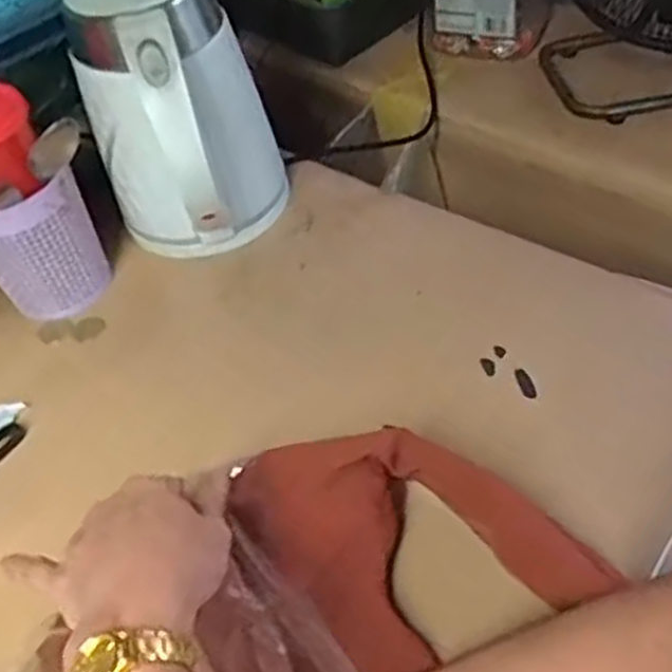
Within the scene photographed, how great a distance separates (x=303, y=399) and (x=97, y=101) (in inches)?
11.34

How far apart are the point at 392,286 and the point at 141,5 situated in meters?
0.278

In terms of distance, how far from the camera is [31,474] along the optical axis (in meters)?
0.599

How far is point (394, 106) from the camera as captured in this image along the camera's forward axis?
0.919 metres

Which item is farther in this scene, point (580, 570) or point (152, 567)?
point (580, 570)

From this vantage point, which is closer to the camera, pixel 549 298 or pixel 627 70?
pixel 549 298

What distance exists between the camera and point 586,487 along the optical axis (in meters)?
0.542

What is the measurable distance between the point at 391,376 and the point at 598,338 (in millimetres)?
160

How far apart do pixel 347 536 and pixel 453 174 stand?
0.561 metres

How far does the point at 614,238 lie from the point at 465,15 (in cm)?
30.1

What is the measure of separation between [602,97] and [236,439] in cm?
58.8

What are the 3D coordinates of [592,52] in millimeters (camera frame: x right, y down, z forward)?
(286, -316, 873)

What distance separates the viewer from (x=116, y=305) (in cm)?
70.4

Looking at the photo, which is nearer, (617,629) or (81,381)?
(617,629)

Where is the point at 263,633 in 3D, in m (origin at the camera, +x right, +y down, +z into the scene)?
(-0.036, 0.151, 0.422)

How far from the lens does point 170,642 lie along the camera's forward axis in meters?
0.339

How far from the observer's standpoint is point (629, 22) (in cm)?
84.7

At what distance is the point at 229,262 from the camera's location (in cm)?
70.5

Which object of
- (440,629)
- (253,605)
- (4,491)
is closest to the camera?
(253,605)

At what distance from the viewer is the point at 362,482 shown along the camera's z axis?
483 millimetres

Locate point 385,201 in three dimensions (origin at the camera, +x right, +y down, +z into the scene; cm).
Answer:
(4.7, -12.5, 74.4)

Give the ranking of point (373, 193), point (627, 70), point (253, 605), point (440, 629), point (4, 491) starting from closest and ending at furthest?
point (253, 605), point (440, 629), point (4, 491), point (373, 193), point (627, 70)

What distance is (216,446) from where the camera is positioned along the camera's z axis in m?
0.593
